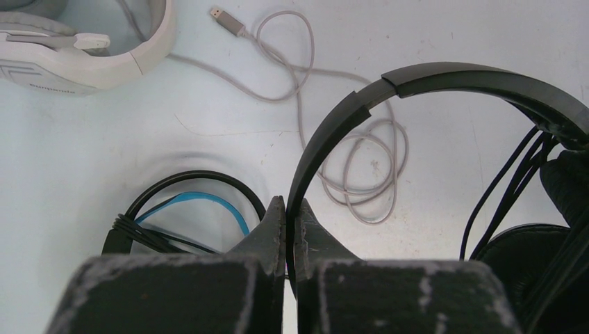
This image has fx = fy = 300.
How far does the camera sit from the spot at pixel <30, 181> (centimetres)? Approximately 35.3 cm.
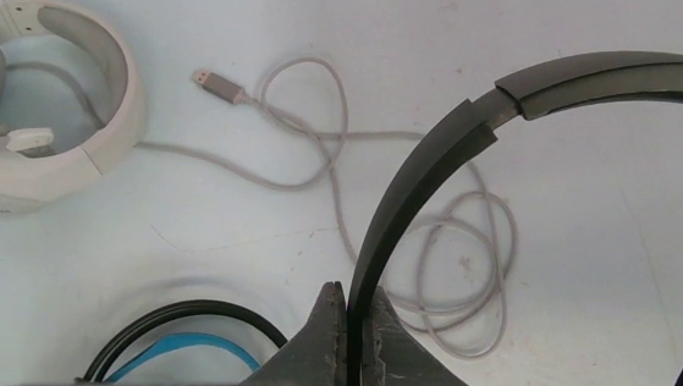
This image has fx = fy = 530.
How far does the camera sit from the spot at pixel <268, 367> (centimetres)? Approximately 8.8 cm.
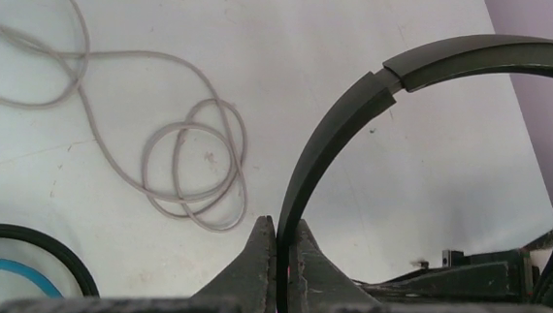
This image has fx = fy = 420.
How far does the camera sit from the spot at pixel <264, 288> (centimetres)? Approximately 8.4 cm.
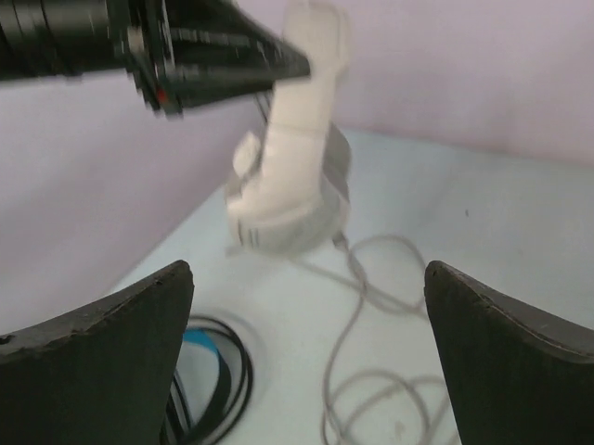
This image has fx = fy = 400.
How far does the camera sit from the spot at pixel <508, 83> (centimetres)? Approximately 53.4 cm.
